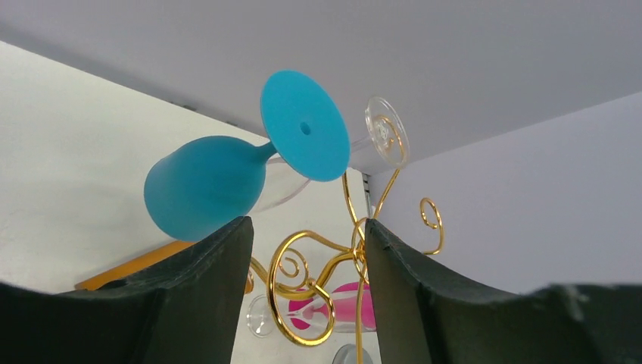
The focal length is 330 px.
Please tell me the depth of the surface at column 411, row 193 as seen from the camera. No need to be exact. 0.95 m.
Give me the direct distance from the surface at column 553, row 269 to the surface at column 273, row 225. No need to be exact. 0.63 m.
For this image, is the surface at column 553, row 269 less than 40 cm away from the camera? No.
